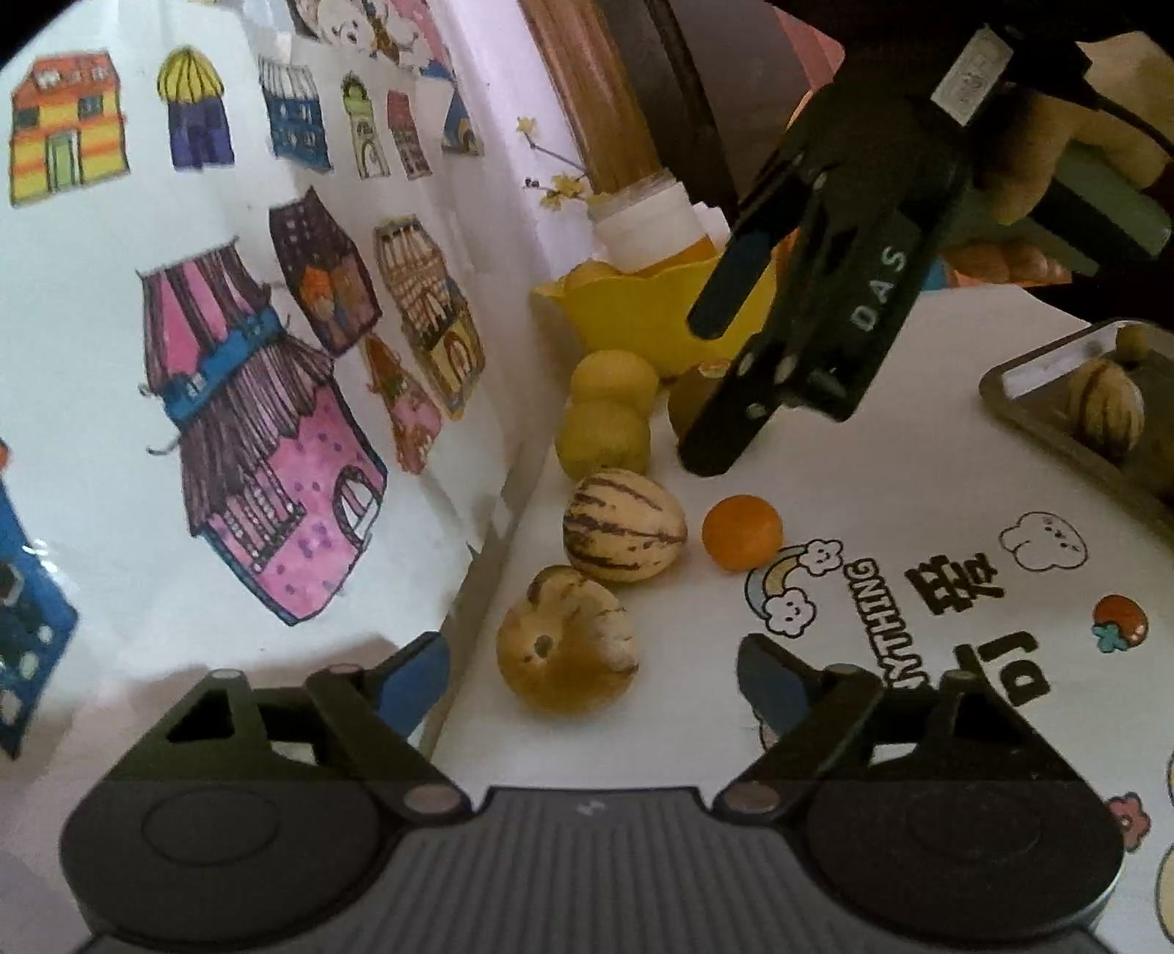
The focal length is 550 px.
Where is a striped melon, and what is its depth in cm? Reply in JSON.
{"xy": [625, 528], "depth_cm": 21.2}
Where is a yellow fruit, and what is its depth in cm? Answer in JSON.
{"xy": [601, 432], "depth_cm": 28.9}
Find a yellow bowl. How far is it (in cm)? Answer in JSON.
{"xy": [629, 312], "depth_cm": 37.6}
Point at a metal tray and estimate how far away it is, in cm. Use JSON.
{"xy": [1025, 392], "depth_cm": 25.4}
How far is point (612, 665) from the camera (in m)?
0.168
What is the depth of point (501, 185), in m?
0.406
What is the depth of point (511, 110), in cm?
44.0
